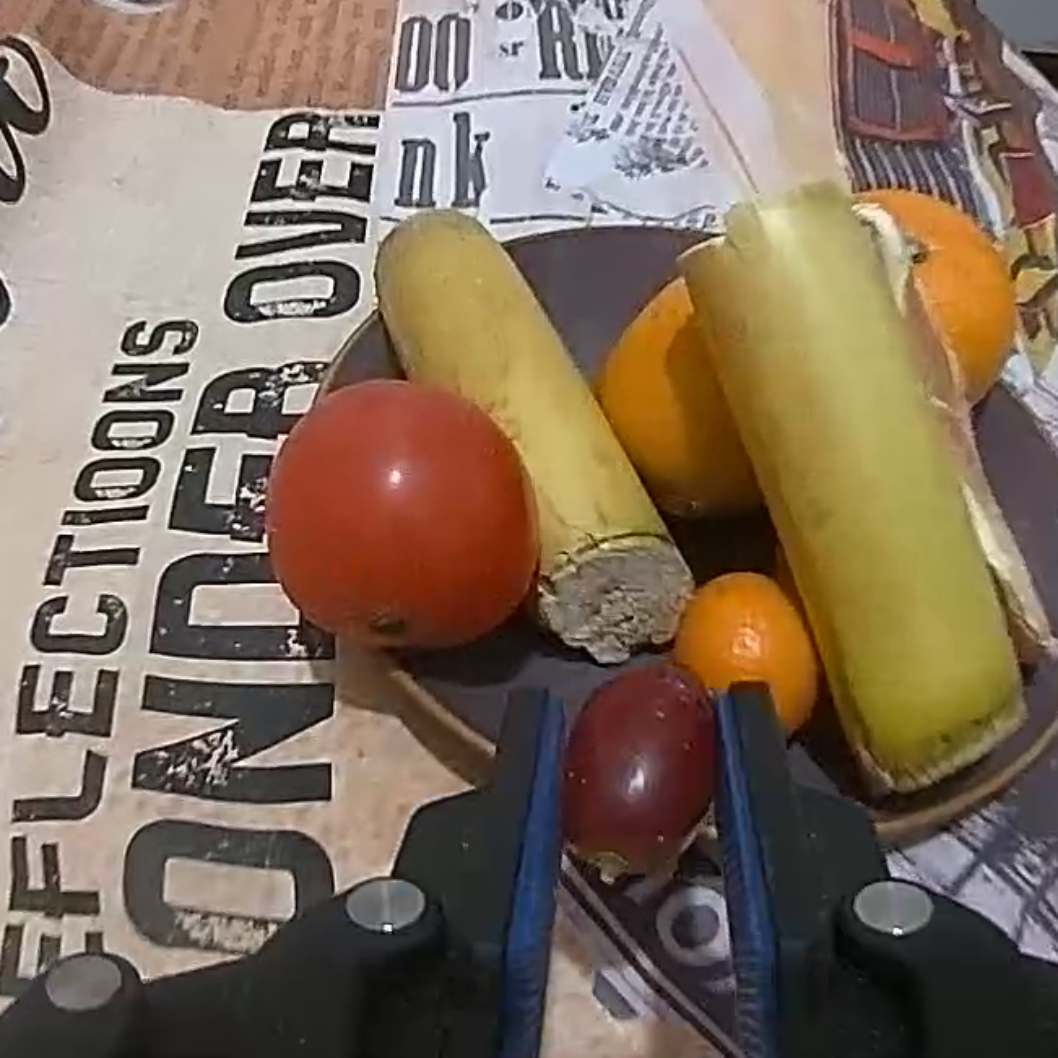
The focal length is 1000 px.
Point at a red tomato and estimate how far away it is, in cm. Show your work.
Pixel: (395, 502)
Endpoints: (267, 514), (533, 514)
Span in pixels = 533 - 267 = 266 px
Actual span ≈ 4.6 cm
Depth = focal length · actual span / span in pixels = 1000 · 4.6 / 266 = 17.3 cm
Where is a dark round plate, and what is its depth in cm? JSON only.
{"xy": [594, 275], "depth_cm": 28.4}
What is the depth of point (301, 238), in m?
0.29
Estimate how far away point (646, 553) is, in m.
0.19
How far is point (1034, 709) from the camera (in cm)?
20.0
